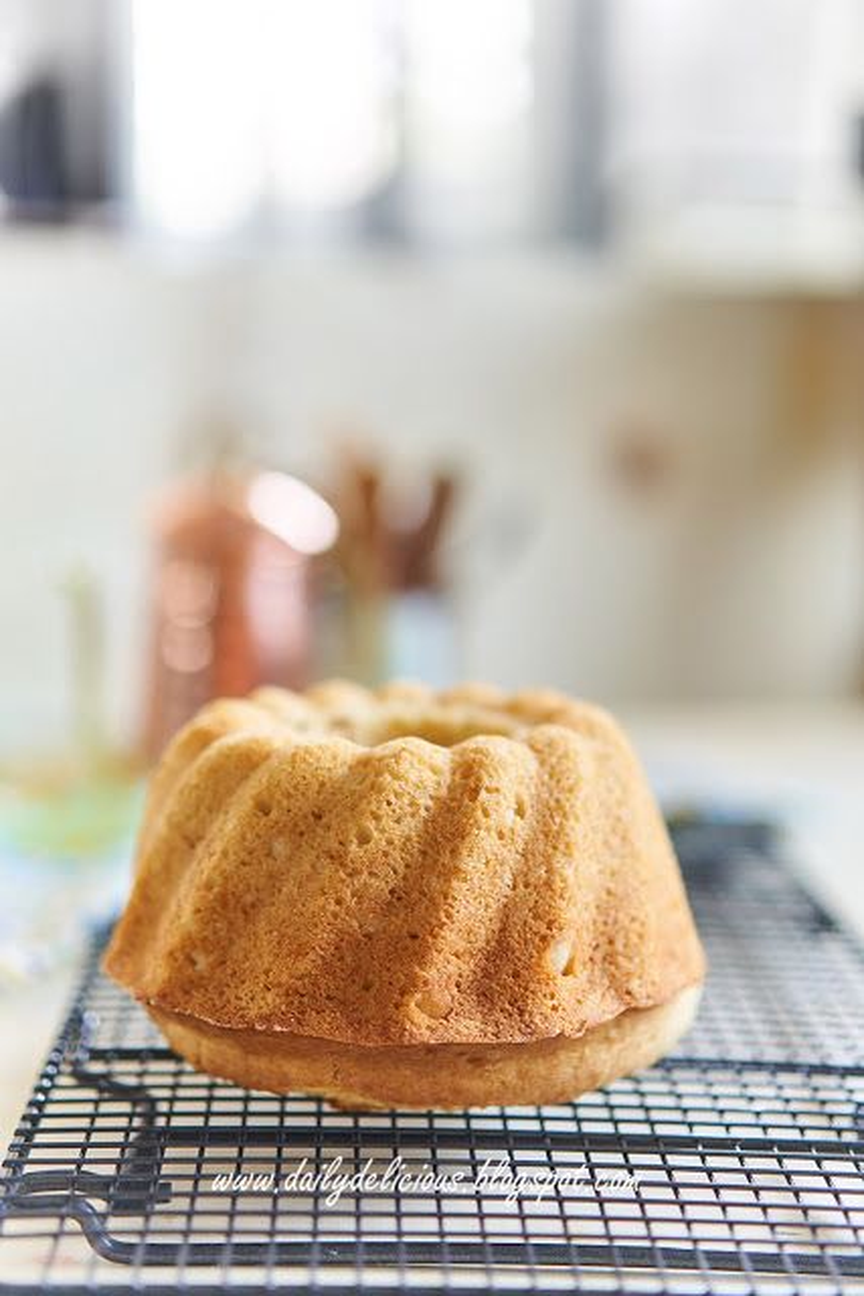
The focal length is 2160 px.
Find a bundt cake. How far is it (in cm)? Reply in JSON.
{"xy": [409, 900], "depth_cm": 66.7}
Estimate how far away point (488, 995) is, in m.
0.659
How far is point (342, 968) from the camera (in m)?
0.656
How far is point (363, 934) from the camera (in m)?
0.662
